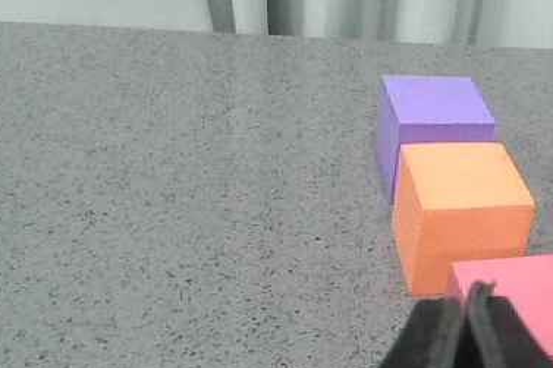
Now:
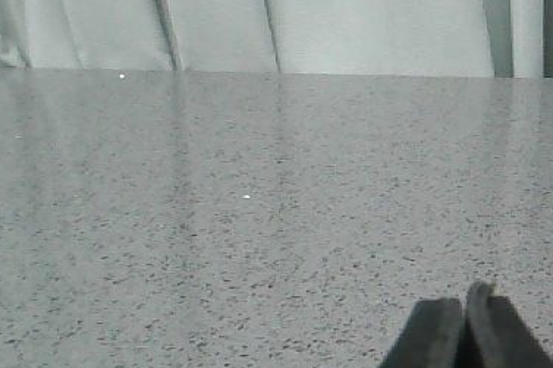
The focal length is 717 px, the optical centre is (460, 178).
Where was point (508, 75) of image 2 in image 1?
[228, 28]
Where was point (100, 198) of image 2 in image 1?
out of view
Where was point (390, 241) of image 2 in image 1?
[83, 311]
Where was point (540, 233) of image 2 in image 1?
[242, 287]
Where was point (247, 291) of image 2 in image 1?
out of view
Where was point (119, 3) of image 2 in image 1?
out of view
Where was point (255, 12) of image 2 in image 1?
out of view
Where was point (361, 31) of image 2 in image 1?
out of view
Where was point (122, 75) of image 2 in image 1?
out of view
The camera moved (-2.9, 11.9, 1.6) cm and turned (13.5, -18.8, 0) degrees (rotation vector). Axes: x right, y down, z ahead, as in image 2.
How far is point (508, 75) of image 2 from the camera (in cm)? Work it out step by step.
Match in image 1: (228, 28)
Lens distortion: small
With the camera's turn undone = (228, 28) rotated by (-13.5, 18.8, 0) degrees = (474, 204)
Shift in y = 204 - 75 = 129 px
Pixels from centre = 204 - 178 = 26 px
Depth = (focal length × move down - pixels from centre × move ahead) / shift = (717 × 11.9 - 26 × 1.6) / 129 = (8532.3 - 41.6) / 129 = 8490.7 / 129 = 65.8 cm
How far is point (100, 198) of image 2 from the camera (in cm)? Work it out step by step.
Match in image 1: out of view, so can't triangulate
Depth ≈ 39.5 cm
